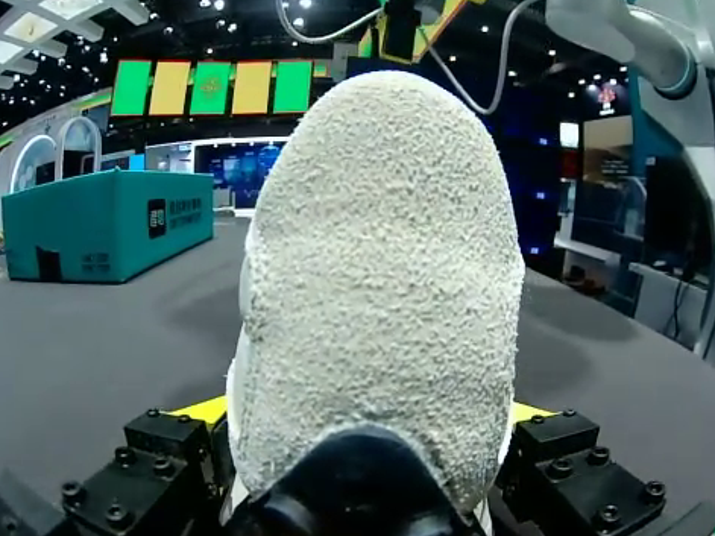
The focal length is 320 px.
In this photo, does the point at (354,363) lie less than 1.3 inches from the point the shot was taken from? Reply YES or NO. NO
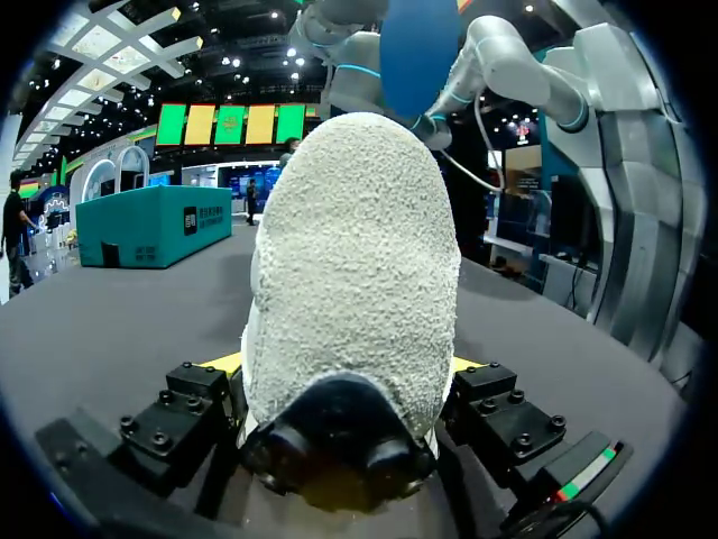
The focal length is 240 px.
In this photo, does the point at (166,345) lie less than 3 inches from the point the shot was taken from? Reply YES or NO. NO
